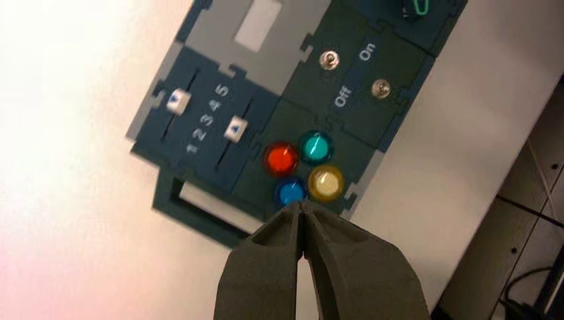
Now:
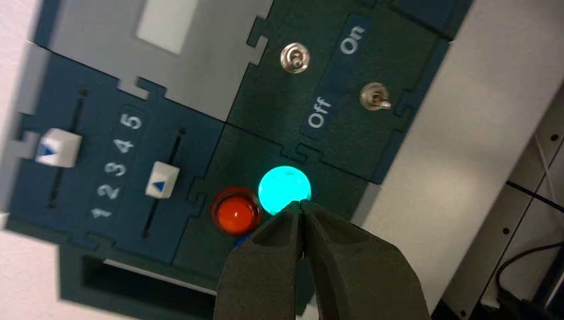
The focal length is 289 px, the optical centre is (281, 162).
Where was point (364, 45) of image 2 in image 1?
[375, 55]
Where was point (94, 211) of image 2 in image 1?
[187, 147]
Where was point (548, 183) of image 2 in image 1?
[551, 206]
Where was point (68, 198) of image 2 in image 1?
[173, 136]
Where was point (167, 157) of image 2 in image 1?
[240, 114]
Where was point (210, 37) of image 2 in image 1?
[277, 44]
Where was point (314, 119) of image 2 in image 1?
[338, 101]
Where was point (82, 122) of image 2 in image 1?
[192, 88]
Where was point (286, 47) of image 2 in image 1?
[325, 53]
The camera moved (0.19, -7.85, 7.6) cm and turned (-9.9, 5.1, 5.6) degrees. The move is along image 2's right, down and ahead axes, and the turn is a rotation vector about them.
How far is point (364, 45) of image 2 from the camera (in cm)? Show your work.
In image 1: (375, 55)
Lens distortion: small
Corrected for the turn = (375, 55) rotated by (9.9, -5.1, -5.6) degrees = (340, -11)
Parallax in y = -11 - 45 = -56 px
Pixels from centre = -11 - 162 = -173 px
Depth = (focal length * move down - pixels from centre * move ahead) / parallax = (289 * (-7.85) - (-173) * 7.6) / (-56) = (-2268.65 - (-1314.8)) / (-56) = -953.85 / (-56) = 17.0 cm
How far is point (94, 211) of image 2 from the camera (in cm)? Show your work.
In image 1: (187, 147)
Lens distortion: small
Corrected for the turn = (187, 147) rotated by (9.9, -5.1, -5.6) degrees = (152, 106)
Parallax in y = 106 - 211 = -105 px
Pixels from centre = 106 - 162 = -56 px
Depth = (focal length * move down - pixels from centre * move ahead) / parallax = (289 * (-7.85) - (-56) * 7.6) / (-105) = (-2268.65 - (-425.6)) / (-105) = -1843.05 / (-105) = 17.6 cm
